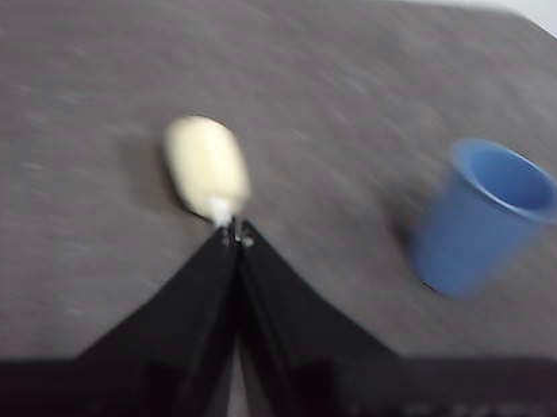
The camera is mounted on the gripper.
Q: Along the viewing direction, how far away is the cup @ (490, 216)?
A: 16.7 in.
